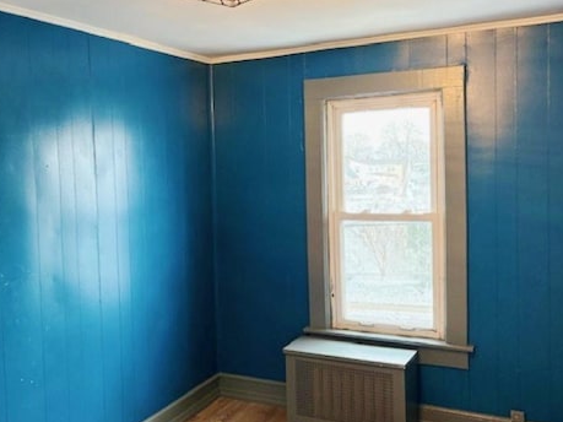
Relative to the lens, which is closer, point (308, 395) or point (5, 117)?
point (5, 117)

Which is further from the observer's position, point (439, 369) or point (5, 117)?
point (439, 369)

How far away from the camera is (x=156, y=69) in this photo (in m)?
3.43

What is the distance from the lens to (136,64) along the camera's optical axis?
10.7ft

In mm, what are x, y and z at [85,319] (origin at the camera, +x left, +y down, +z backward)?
(999, 553, -2938)

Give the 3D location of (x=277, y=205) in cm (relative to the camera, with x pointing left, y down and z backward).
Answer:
(3, -4, -386)

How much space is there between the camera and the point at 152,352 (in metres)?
3.47

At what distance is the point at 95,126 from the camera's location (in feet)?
9.73

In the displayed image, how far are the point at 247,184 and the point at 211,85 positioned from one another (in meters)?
0.73

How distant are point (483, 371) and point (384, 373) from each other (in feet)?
1.88

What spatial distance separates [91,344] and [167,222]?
0.90 metres

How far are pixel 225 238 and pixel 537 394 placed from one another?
81.9 inches

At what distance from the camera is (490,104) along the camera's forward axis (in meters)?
3.31

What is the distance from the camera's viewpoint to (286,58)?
148 inches

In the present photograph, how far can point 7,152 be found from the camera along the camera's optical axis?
2487 mm

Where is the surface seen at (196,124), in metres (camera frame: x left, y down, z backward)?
(0.56, -0.58, -3.86)

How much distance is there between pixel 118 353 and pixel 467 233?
81.2 inches

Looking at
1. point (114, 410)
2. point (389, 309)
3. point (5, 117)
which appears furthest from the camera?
point (389, 309)

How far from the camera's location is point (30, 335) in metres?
2.63

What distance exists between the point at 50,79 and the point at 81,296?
1080 mm

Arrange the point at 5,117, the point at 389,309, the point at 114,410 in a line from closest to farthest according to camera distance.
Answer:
the point at 5,117 → the point at 114,410 → the point at 389,309

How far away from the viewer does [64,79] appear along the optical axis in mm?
2776

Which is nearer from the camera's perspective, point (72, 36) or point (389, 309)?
point (72, 36)
